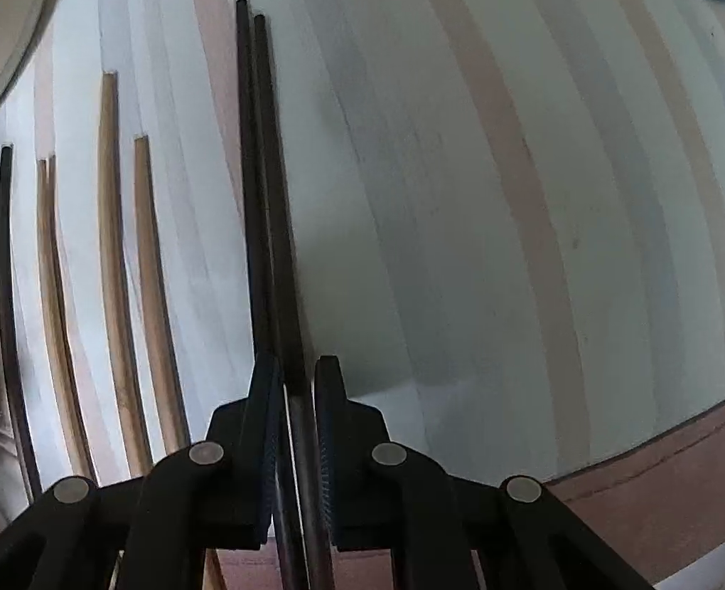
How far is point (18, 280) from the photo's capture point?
141 mm

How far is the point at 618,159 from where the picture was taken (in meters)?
0.126

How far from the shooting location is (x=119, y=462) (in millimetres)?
141

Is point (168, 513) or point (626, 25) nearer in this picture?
point (168, 513)

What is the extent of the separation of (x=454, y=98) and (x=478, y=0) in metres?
0.043

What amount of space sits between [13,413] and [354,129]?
184mm

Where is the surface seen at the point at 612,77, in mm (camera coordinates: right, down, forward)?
(93, -74, 125)

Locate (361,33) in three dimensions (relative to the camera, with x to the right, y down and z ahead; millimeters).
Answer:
(2, -88, 130)

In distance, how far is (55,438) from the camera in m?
0.143

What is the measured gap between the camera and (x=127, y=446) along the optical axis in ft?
0.457

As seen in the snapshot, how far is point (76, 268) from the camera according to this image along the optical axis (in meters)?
0.139

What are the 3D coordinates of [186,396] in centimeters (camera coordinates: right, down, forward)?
(-5.8, 3.5, 13.8)

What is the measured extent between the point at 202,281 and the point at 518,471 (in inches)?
4.82

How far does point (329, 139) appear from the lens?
0.132 m

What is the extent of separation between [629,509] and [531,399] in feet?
0.231

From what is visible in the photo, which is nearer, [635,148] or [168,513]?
[168,513]

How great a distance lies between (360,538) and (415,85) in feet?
0.414

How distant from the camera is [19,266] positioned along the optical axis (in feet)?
0.462

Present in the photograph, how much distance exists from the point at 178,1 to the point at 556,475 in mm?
224

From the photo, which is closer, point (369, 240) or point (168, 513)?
point (168, 513)

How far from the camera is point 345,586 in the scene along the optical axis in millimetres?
138
